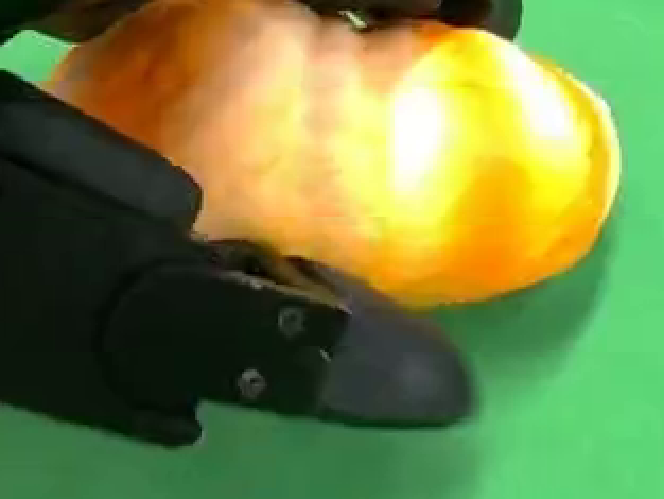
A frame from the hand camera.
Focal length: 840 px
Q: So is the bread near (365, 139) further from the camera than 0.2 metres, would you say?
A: Nope.
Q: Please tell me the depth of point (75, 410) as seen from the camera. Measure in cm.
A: About 8.6 centimetres.
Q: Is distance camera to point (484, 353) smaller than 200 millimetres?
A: Yep.
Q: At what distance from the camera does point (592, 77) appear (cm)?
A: About 19.6 centimetres.
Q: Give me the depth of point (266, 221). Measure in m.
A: About 0.121 metres.
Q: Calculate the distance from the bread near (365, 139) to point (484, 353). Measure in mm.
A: About 50 millimetres.
